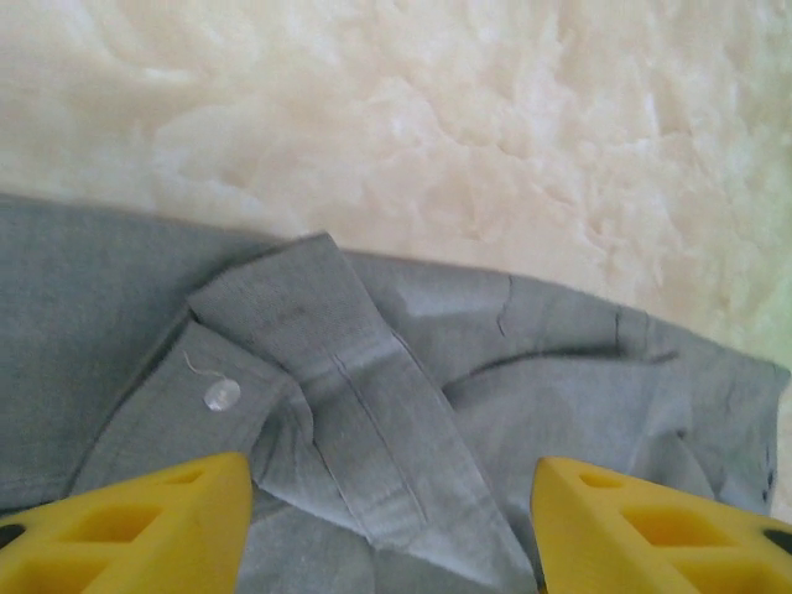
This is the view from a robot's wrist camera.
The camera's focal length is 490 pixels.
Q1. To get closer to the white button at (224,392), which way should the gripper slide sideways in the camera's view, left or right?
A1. Left.

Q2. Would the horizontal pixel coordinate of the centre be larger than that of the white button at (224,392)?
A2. Yes.

